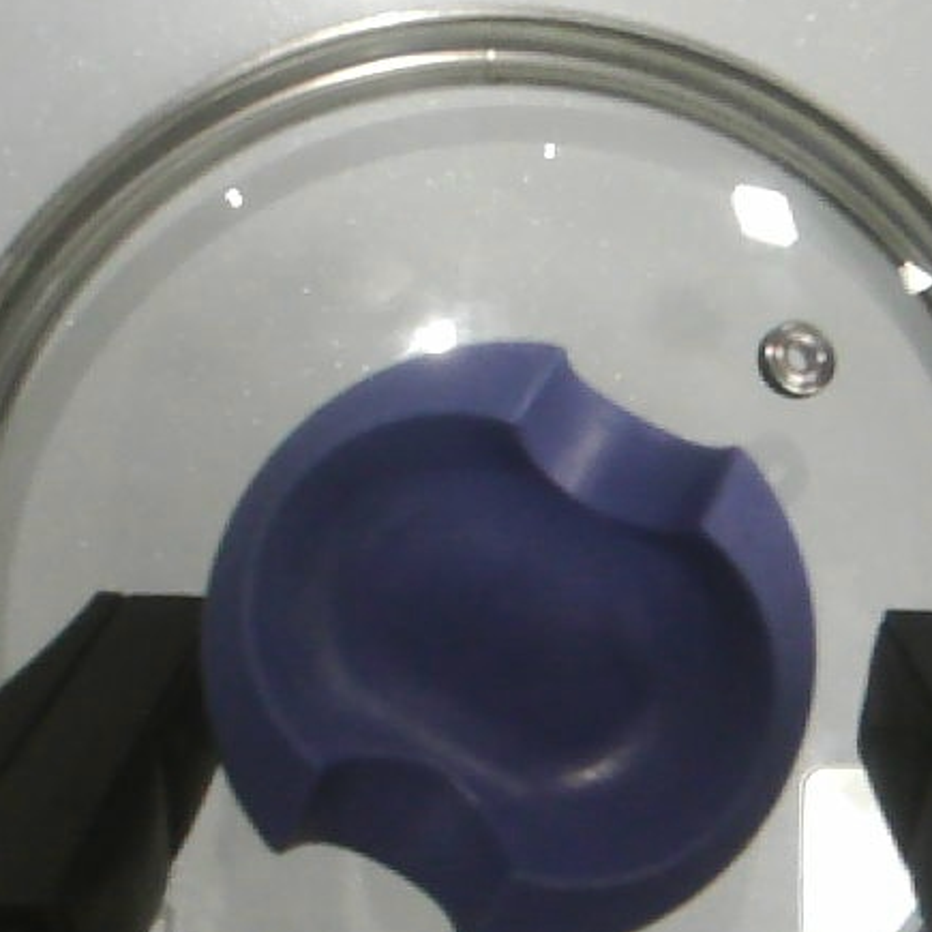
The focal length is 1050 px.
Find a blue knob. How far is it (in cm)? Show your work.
Pixel: (515, 688)
Edge pixels: (238, 502), (778, 796)
Apparent span = √((778 - 238)² + (796 - 502)²) = 615 px
Real span ≈ 5.8 cm
Distance = focal length · real span / apparent span = 1050 · 5.8 / 615 = 9.9 cm
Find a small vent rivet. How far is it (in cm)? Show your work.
Pixel: (798, 356)
Edge pixels: (757, 359), (834, 359)
Apparent span = 834 - 757 = 77 px
Real span ≈ 1.1 cm
Distance = focal length · real span / apparent span = 1050 · 1.1 / 77 = 15.0 cm
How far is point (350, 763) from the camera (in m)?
0.10
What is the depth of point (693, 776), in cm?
10.2
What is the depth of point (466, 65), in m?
0.15
